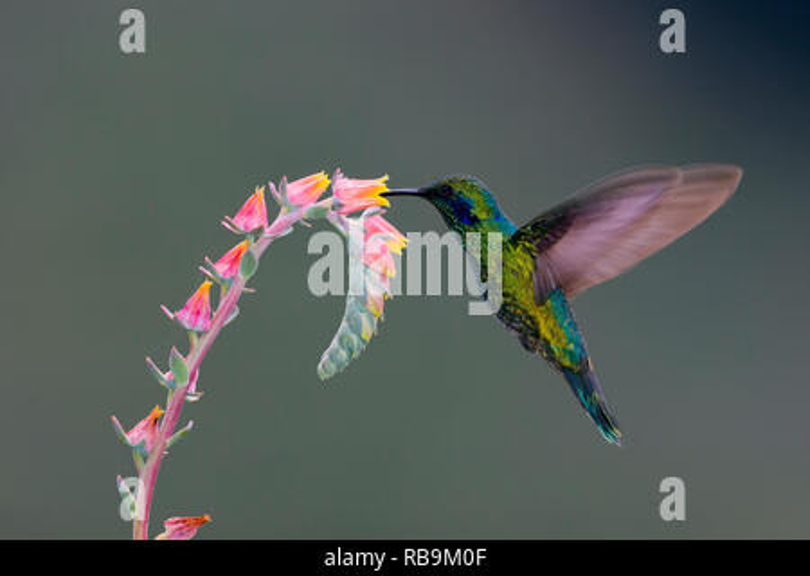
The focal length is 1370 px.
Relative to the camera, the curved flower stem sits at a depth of 11.4in.
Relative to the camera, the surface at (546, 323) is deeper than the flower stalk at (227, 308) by 3.5in.
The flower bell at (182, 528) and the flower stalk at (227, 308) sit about 1.9in from each other.
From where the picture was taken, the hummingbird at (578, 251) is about 14.0in away.
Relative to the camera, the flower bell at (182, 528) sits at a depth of 11.2in.
